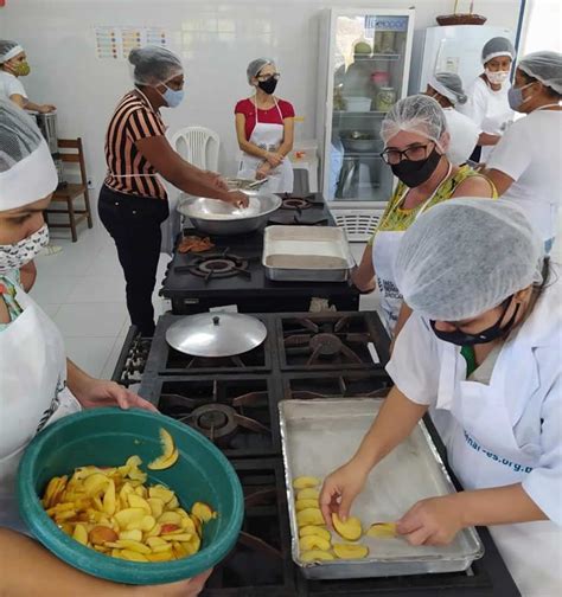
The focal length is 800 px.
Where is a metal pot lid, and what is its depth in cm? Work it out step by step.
Location: (216, 334)
Endpoints: (166, 336), (266, 332)
Size in pixels = √((266 - 166)² + (336 - 332)²) = 100 px
Actual size ≈ 33.7 cm
Distance = focal length · actual size / size in pixels = 800 · 33.7 / 100 = 269.6 cm
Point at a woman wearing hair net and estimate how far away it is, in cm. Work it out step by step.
Location: (142, 177)
Endpoints: (140, 331), (157, 46)
Size in pixels = √((157 - 140)² + (331 - 46)²) = 286 px
Actual size ≈ 136.1 cm
Distance = focal length · actual size / size in pixels = 800 · 136.1 / 286 = 380.7 cm
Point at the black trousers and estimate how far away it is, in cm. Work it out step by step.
Location: (135, 248)
Endpoints: (128, 194), (148, 335)
Size in pixels = √((148 - 128)² + (335 - 194)²) = 142 px
Actual size ≈ 71.3 cm
Distance = focal length · actual size / size in pixels = 800 · 71.3 / 142 = 401.7 cm
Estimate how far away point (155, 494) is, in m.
2.009
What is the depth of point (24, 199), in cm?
190.4
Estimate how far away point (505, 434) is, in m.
2.022
